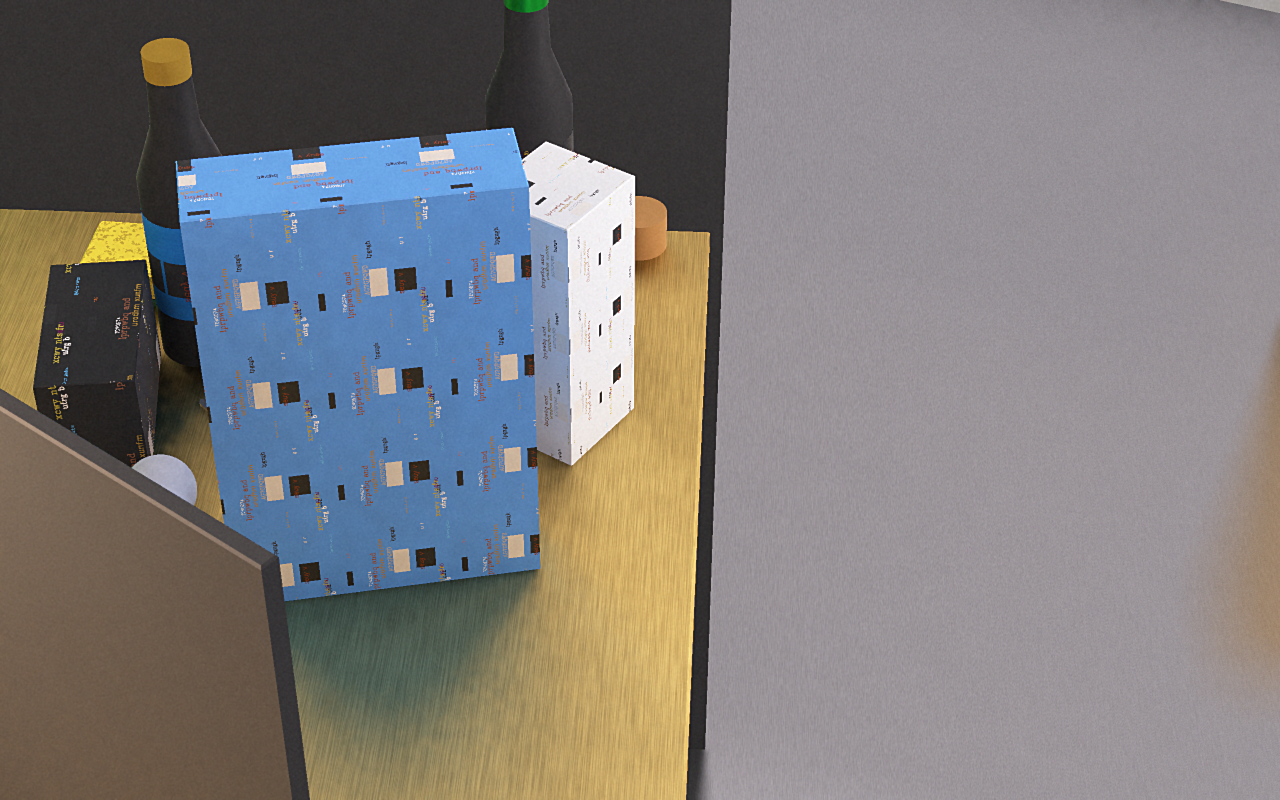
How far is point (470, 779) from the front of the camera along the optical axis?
1.30m

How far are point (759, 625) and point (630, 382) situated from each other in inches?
48.06

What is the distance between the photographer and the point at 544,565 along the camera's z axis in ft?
4.71

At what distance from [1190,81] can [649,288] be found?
2200 mm

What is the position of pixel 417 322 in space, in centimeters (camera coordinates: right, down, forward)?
(-12.4, -4.3, 129.3)

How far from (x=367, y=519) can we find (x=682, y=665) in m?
0.20

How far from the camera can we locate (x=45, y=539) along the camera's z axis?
837 mm

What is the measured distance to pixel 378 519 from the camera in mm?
1380

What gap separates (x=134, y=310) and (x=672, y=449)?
359mm

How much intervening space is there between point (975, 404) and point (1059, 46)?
0.93 metres

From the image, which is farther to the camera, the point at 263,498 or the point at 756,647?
the point at 756,647

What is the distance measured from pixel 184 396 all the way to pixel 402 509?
25.2 cm

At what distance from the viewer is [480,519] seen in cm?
139.6

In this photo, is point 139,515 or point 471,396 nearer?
point 139,515

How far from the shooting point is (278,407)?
1313mm

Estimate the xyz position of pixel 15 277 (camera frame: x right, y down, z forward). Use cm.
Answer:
(-44.6, -8.7, 165.9)

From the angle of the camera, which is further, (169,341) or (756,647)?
(756,647)

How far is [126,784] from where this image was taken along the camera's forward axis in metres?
0.90

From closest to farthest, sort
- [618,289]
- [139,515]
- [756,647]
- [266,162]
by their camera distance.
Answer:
1. [139,515]
2. [266,162]
3. [618,289]
4. [756,647]

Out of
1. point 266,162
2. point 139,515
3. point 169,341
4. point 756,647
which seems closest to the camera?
point 139,515

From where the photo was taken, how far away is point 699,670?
2.48 meters

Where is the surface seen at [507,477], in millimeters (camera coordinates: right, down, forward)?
(-79, 46, 1379)

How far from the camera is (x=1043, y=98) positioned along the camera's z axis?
359.7 cm
